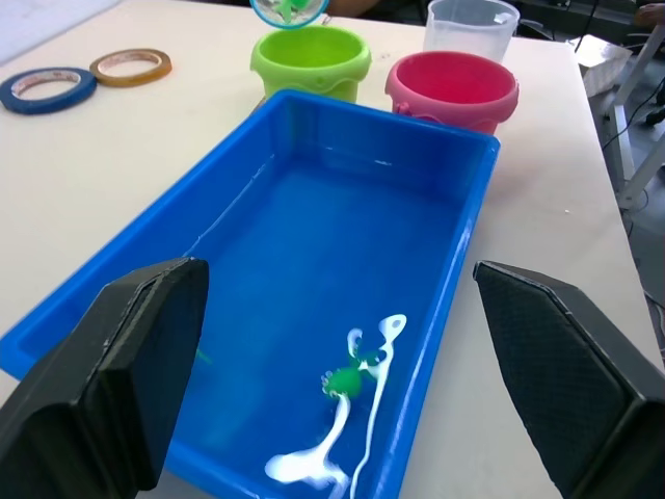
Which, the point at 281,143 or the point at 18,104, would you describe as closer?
the point at 281,143

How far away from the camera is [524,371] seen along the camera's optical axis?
7.9cm

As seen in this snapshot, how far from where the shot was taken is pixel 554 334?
70mm

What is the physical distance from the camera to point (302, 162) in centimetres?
36.3

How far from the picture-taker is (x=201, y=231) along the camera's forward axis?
273 mm

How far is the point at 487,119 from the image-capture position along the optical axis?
12.17 inches

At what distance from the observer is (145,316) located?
0.07 meters

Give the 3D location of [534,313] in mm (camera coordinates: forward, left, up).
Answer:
(75, -38, -12)

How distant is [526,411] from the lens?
7.9cm

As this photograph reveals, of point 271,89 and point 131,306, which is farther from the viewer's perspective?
point 271,89

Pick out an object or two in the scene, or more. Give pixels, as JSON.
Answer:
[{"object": "net", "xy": [290, 9]}, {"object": "cup", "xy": [469, 26]}]

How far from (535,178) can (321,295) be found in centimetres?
24.8

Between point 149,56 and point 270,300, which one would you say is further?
point 149,56

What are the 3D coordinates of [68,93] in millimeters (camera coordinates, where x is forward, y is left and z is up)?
(464, 299, 179)

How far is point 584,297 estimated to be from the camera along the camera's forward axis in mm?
72

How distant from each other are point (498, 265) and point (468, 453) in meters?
0.13

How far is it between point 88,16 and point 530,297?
827mm

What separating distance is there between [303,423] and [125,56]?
1.839 feet
